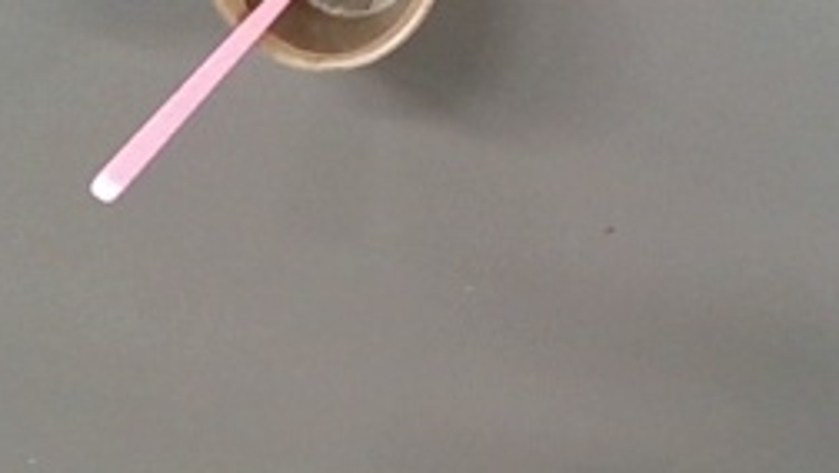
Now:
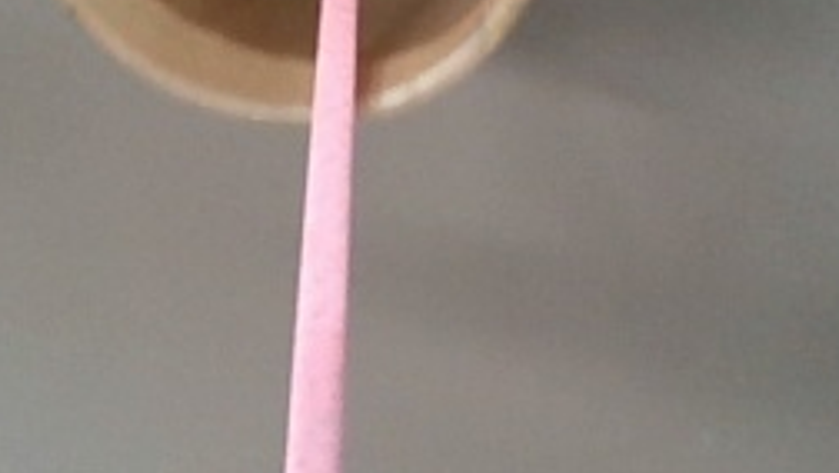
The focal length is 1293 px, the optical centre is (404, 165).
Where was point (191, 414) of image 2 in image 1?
[124, 275]
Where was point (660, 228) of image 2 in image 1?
[432, 135]
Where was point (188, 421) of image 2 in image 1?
[121, 280]
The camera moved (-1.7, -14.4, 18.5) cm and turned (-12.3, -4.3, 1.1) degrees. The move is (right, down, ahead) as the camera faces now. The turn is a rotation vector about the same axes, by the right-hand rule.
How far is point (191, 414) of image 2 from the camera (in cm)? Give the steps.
In image 1: (124, 275)
Lens distortion: small
With the camera's turn undone = (124, 275) rotated by (12.3, 4.3, -1.1) degrees = (223, 1)
Parallax in y = 1 - 414 = -413 px
Pixels from centre = 1 - 165 = -164 px
Depth = (focal length * move down - pixels from centre * move ahead) / parallax = (1293 * (-14.4) - (-164) * 18.5) / (-413) = (-18619.2 - (-3034)) / (-413) = -15585.2 / (-413) = 37.7 cm
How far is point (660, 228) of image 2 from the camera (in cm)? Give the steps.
In image 1: (432, 135)
Lens distortion: small
With the camera's turn undone = (432, 135) rotated by (12.3, 4.3, -1.1) degrees = (529, -151)
Parallax in y = -151 - 228 = -379 px
Pixels from centre = -151 - 165 = -316 px
Depth = (focal length * move down - pixels from centre * move ahead) / parallax = (1293 * (-14.4) - (-316) * 18.5) / (-379) = (-18619.2 - (-5846)) / (-379) = -12773.2 / (-379) = 33.7 cm
